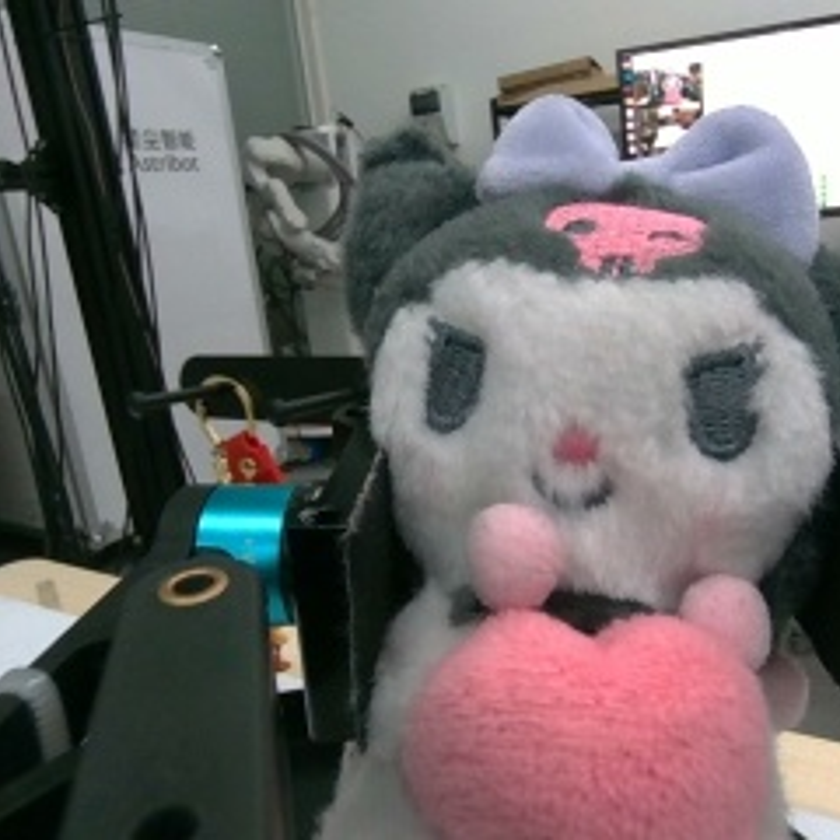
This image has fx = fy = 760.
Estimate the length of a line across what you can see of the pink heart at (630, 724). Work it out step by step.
True size ≈ 2.7 cm
Opposite edges: (411, 724), (768, 724)
Apparent size = 768 − 411 = 357 px
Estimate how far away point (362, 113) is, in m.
3.467
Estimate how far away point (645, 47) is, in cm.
147.9
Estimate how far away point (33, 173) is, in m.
1.168
